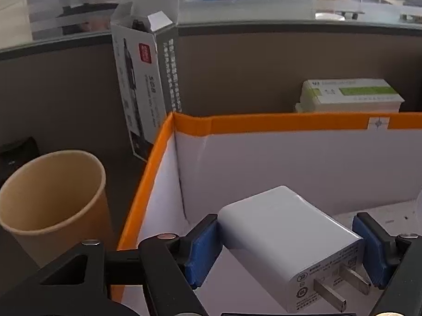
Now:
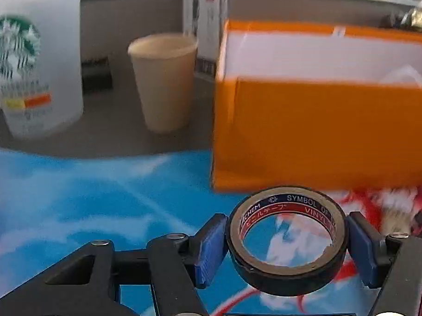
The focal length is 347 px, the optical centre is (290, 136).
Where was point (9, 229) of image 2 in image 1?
out of view
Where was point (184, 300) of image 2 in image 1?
on the gripper
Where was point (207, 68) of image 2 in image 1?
hidden
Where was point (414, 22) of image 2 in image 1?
out of view
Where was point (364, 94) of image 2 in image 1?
out of view
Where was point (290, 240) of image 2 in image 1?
out of view
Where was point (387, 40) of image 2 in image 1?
out of view
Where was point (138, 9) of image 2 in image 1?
[58, 71]
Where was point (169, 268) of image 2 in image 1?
on the gripper
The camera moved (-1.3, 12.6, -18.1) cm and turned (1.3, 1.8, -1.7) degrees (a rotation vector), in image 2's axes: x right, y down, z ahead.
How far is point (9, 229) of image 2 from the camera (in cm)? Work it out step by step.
Same point in image 1: out of view, so can't triangulate
Depth by eye ≈ 20.7 cm
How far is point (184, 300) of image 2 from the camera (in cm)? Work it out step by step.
Same point in image 1: it moves with the camera, so can't triangulate
Depth by eye ≈ 6.6 cm
